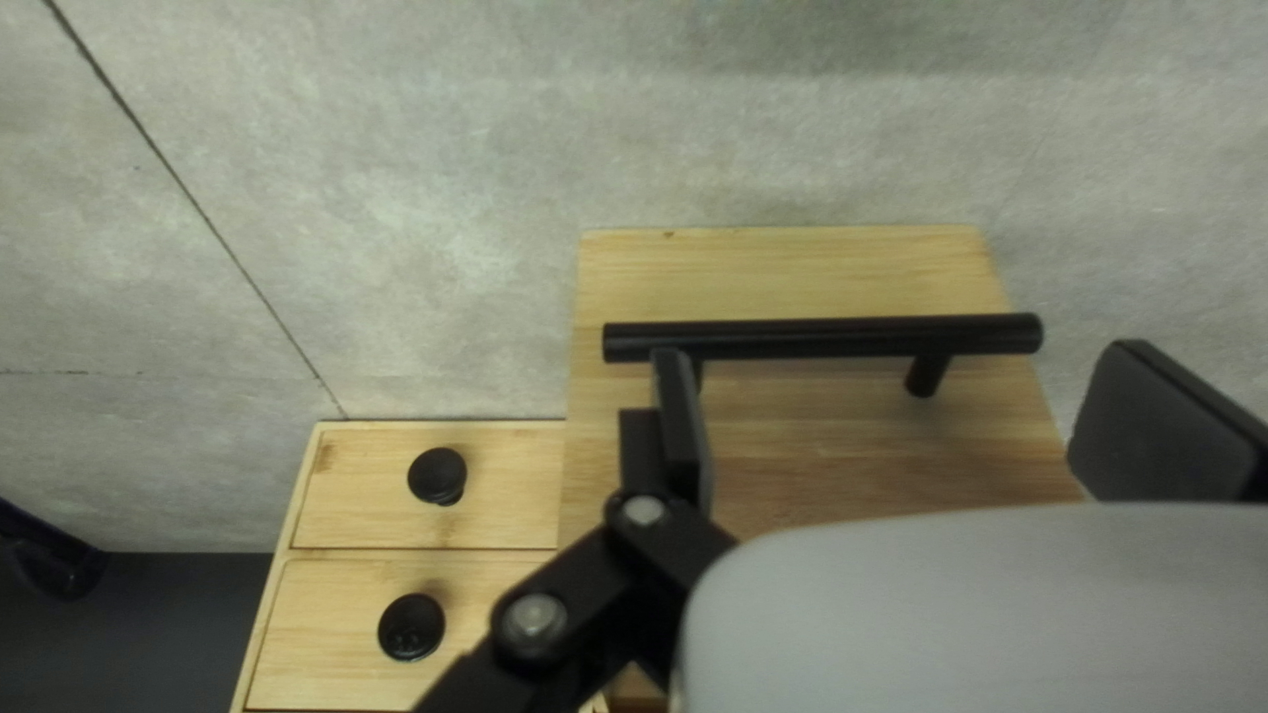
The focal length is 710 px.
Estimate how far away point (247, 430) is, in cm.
44.2
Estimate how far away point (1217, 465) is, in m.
0.117
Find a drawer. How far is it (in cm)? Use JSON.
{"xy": [363, 511], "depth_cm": 38.8}
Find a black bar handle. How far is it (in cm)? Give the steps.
Location: (948, 335)
Opposite edges: (602, 343), (1042, 333)
Span in the image = √((1042 − 602)² + (343 − 333)²) = 440 px
Physical span ≈ 13.2 cm
Depth = focal length × physical span ÷ span in the image = 710 × 13.2 ÷ 440 = 21.3 cm
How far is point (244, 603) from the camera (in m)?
0.636
